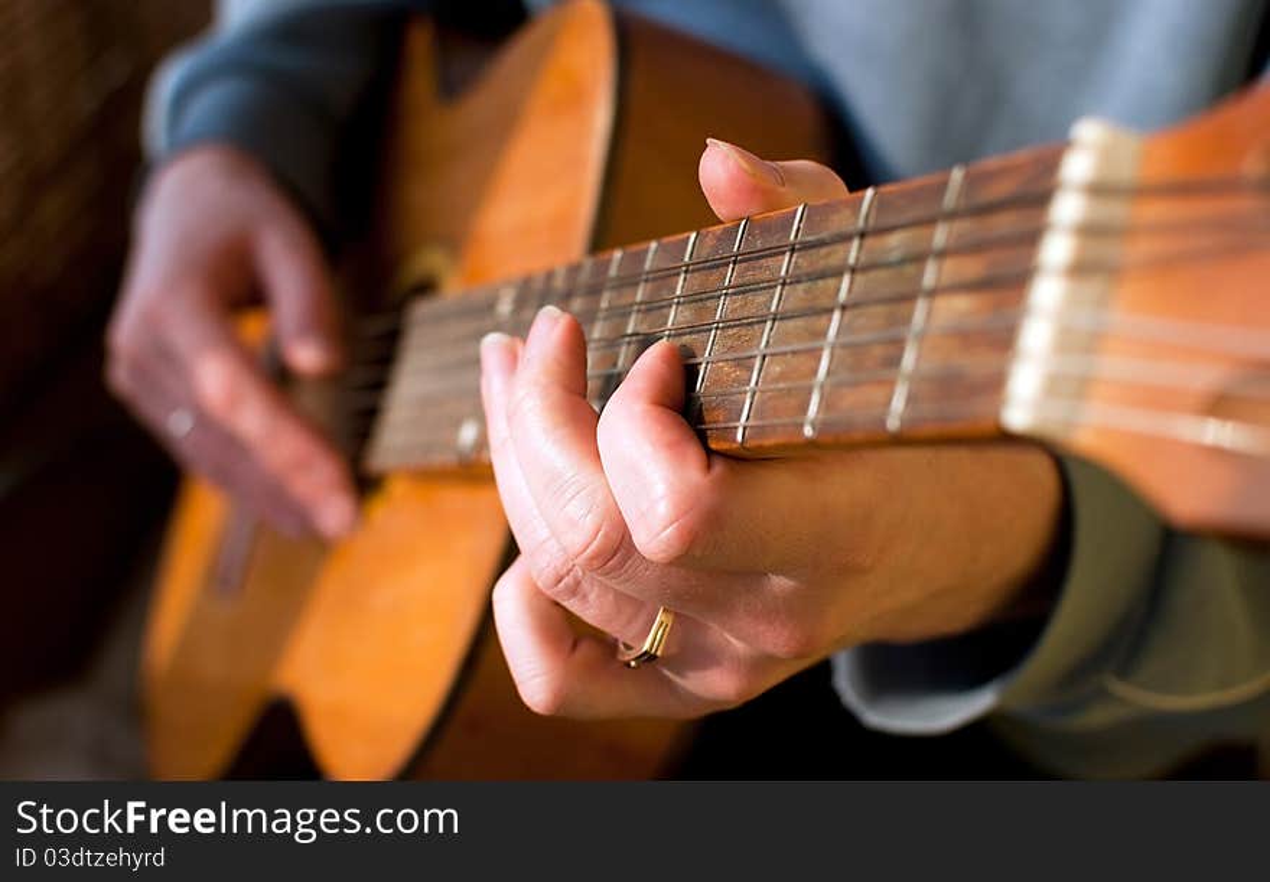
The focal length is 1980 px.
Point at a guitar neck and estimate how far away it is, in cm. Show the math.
Position in the image: (769, 321)
Opposite edges: (388, 390), (1029, 274)
Size in the image = √((1029 − 388)² + (390 − 274)²) = 651 px
Physical size ≈ 28.0 cm
Depth = focal length × physical size / size in the image = 1980 × 28.0 / 651 = 85.2 cm
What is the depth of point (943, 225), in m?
0.803
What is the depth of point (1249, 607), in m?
1.116
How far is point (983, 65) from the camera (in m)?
1.250
